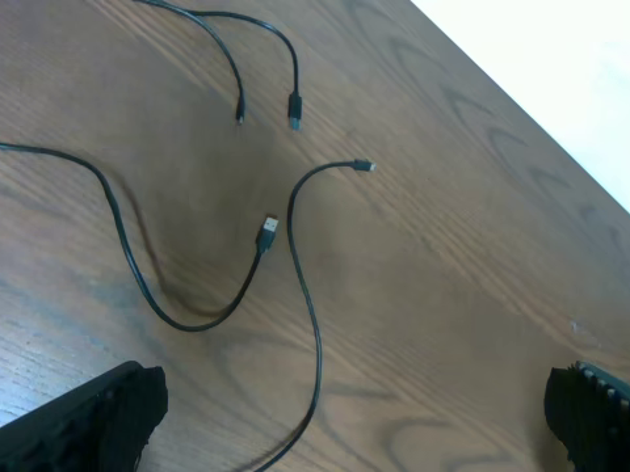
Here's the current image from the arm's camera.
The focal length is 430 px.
- closer to camera (the surface at column 475, row 175 vs the surface at column 360, row 312): the surface at column 360, row 312
- distant one of the surface at column 171, row 178, the surface at column 541, row 418: the surface at column 541, row 418
- farther from camera (the surface at column 257, row 157 vs the surface at column 97, row 157): the surface at column 257, row 157
